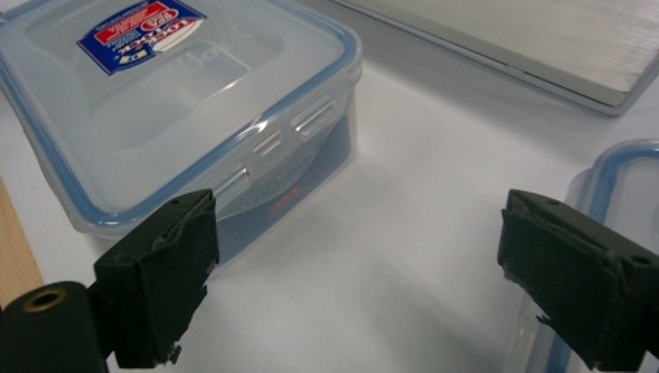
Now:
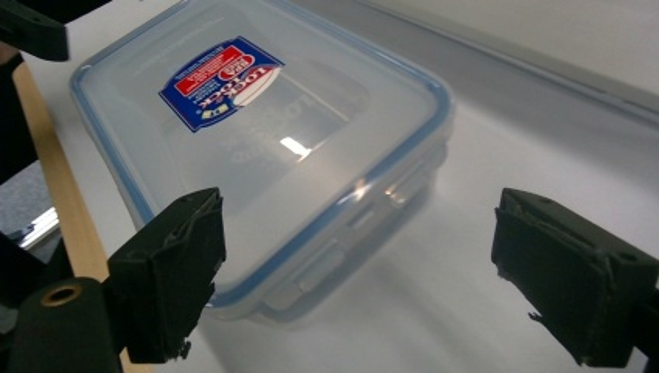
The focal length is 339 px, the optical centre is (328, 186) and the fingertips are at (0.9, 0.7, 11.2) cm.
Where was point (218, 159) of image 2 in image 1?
[132, 97]
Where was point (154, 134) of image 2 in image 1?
[68, 78]
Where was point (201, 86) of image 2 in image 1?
[121, 36]
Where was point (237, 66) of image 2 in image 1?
[160, 18]
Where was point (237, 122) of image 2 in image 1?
[153, 66]
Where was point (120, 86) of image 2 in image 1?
[36, 37]
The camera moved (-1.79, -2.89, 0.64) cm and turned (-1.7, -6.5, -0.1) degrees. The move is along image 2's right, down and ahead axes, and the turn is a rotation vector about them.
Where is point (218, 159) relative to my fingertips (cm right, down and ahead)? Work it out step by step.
Same point in image 1: (132, 97)
Lens distortion: small
With the camera's turn undone = (132, 97) rotated by (1.7, 6.5, 0.1) degrees = (179, 91)
Disparity in y = 91 - 159 = -68 px
Pixels from centre = 91 - 186 = -95 px
Depth = (focal length × move down - pixels from centre × move ahead) / disparity = (339 × (-2.89) - (-95) × 0.64) / (-68) = (-979.71 - (-60.8)) / (-68) = -918.91 / (-68) = 13.5 cm
Right of the camera = (x - centre x) × depth / focal length = (218 - 328) × 13.5 / 339 = -4.4 cm
Down from the camera = (y - centre y) × depth / focal length = (159 - 186) × 13.5 / 339 = -1.1 cm
From the fingertips = (right, down, depth) - fingertips = (-4.4, -1.1, 13.5) - (0.9, 0.7, 11.2) = (-5.3, -1.8, 2.3) cm
If I closed now, would that point be between the fingertips? no
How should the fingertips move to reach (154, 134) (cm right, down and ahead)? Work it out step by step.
Same point in image 1: (68, 78)
Lens distortion: small
With the camera's turn undone = (68, 78) rotated by (1.7, 6.5, 0.1) degrees = (123, 75)
Disparity in y = 75 - 134 = -59 px
Pixels from centre = 75 - 186 = -111 px
Depth = (focal length × move down - pixels from centre × move ahead) / disparity = (339 × (-2.89) - (-111) × 0.64) / (-59) = (-979.71 - (-71.04)) / (-59) = -908.67 / (-59) = 15.4 cm
Right of the camera = (x - centre x) × depth / focal length = (154 - 328) × 15.4 / 339 = -7.9 cm
Down from the camera = (y - centre y) × depth / focal length = (134 - 186) × 15.4 / 339 = -2.4 cm
From the fingertips = (right, down, depth) - fingertips = (-7.9, -2.4, 15.4) - (0.9, 0.7, 11.2) = (-8.8, -3.1, 4.2) cm
If I closed now, would that point be between the fingertips? no
